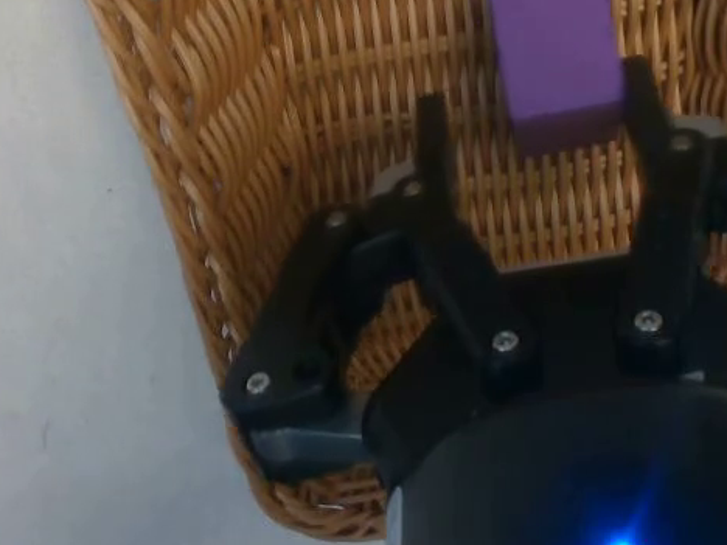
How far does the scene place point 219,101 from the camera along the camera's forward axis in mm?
257

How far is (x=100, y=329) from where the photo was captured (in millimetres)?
350

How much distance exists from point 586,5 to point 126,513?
0.952 feet

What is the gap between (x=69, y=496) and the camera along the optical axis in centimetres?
39.5

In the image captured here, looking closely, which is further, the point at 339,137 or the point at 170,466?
the point at 170,466

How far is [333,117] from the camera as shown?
0.299 m

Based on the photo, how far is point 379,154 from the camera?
305 millimetres

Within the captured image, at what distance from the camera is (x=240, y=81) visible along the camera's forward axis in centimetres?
26.8

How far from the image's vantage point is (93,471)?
38.9cm

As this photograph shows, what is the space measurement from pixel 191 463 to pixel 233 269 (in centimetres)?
14.7

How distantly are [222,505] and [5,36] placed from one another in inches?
8.30

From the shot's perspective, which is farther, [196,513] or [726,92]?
[196,513]

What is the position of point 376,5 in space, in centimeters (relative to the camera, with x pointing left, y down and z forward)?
(-0.4, -8.0, 28.1)

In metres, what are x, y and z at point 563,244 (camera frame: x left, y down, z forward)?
(-0.070, -0.010, 0.329)

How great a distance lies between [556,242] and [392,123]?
0.074 metres

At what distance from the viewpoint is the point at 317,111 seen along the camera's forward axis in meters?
0.298

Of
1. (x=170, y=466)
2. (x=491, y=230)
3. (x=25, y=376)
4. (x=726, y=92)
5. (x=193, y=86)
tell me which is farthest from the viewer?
(x=170, y=466)

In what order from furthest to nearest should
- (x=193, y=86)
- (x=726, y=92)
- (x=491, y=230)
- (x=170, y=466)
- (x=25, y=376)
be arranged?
(x=170, y=466) → (x=25, y=376) → (x=491, y=230) → (x=726, y=92) → (x=193, y=86)

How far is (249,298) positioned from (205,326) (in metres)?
0.016

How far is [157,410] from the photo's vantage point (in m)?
0.373

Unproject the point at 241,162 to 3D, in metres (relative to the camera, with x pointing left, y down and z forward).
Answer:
(0.035, -0.032, 0.271)

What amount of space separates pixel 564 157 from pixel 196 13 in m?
0.130

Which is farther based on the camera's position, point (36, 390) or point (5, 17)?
point (36, 390)
